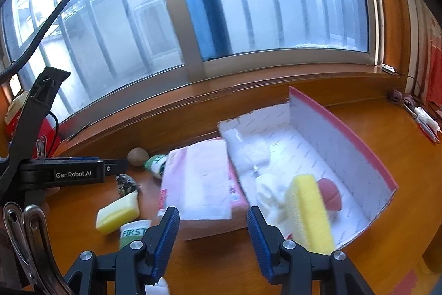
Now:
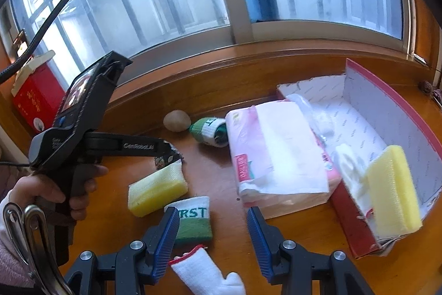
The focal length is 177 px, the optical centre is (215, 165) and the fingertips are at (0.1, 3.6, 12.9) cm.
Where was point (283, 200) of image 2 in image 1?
[193, 225]
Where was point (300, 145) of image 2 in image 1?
[213, 180]
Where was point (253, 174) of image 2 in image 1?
[166, 205]
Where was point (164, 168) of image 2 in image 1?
[124, 197]
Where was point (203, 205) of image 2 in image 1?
[145, 226]
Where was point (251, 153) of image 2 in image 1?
[170, 188]
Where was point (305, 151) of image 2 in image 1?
[216, 185]
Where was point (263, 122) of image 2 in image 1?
[188, 161]
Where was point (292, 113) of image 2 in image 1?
[215, 152]
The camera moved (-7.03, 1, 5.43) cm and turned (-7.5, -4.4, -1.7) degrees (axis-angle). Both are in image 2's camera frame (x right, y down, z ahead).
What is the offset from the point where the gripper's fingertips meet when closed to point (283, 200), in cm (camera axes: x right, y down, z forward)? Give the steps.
Match in image 1: (193, 225)
Lens distortion: too large to triangulate
Depth ~ 14.3 cm
Right of the camera ~ 5.9 cm
Down from the camera ~ 3.1 cm
Offset = (right, down, depth) - fingertips = (5.9, 3.1, 14.3) - (0.1, 3.6, 12.9) = (5.8, -0.5, 1.4) cm
If I closed now, would that point be between the fingertips? no
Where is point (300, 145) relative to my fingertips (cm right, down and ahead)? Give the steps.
Match in image 1: (213, 180)
Lens distortion: too large to triangulate
Depth ~ 15.9 cm
Right of the camera ~ 8.4 cm
Down from the camera ~ -2.0 cm
Offset = (right, down, depth) - fingertips = (8.4, -2.0, 15.9) - (0.1, 3.6, 12.9) = (8.3, -5.6, 3.0) cm
If I closed now, would that point be between the fingertips? no
